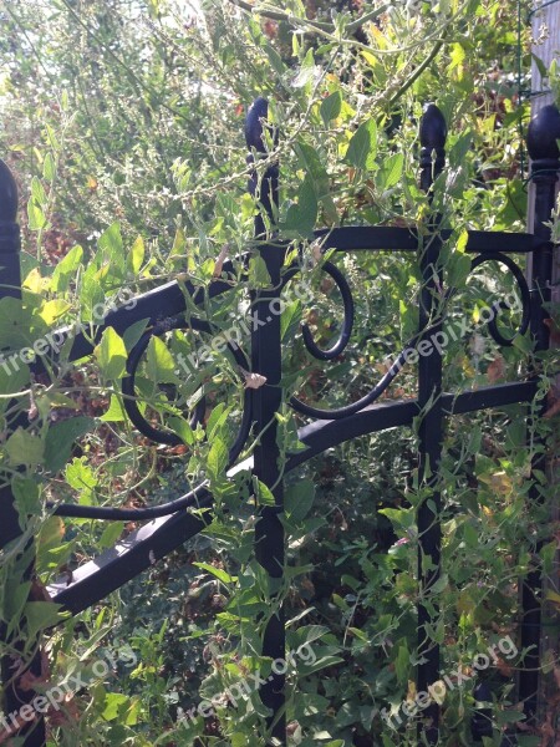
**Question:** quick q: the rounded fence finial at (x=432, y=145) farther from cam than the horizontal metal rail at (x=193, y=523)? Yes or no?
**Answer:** yes

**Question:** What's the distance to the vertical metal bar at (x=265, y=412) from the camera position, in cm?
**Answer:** I'd estimate 82.1cm.

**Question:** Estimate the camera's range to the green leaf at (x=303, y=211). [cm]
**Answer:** The green leaf at (x=303, y=211) sits about 79.8cm away.

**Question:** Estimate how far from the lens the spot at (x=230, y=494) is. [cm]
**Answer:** Around 78.8cm.

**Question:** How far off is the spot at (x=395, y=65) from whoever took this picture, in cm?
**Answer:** The spot at (x=395, y=65) sits about 100.8cm away.

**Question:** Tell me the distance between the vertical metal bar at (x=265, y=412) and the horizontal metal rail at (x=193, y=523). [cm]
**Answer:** 8.4cm

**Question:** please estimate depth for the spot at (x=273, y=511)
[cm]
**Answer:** It's 83.5cm away.

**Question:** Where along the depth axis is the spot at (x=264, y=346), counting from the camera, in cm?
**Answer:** It's 81.9cm away.

